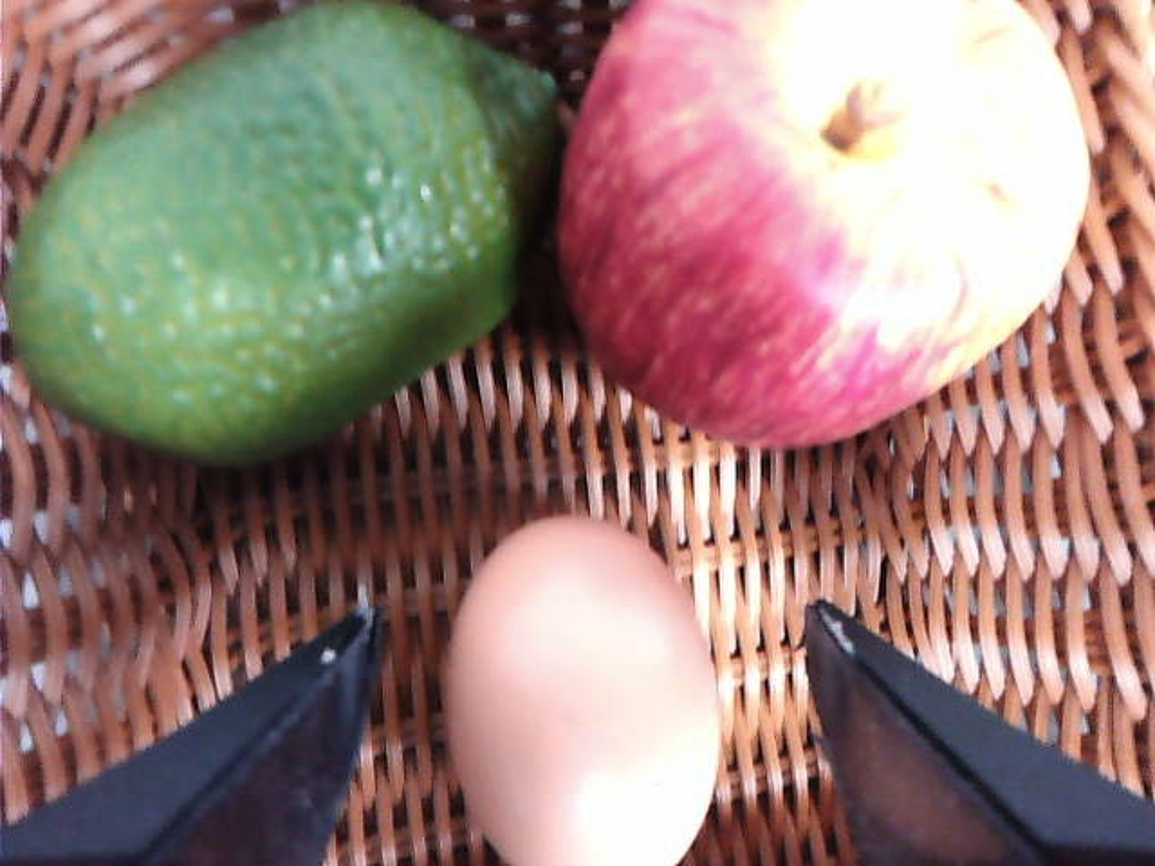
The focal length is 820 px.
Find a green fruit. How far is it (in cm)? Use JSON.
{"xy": [298, 224], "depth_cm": 10.1}
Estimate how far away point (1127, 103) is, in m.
0.12
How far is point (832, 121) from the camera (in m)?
0.10
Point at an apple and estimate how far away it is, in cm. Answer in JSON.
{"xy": [823, 197], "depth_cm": 9.4}
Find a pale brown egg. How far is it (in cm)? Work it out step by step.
Position in the image: (580, 675)
Opposite edges: (446, 691), (715, 691)
Span in the image = 715 - 446 = 269 px
Physical span ≈ 4.3 cm
Distance = focal length × physical span / span in the image = 820 × 4.3 / 269 = 13.1 cm
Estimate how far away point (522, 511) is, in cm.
15.8
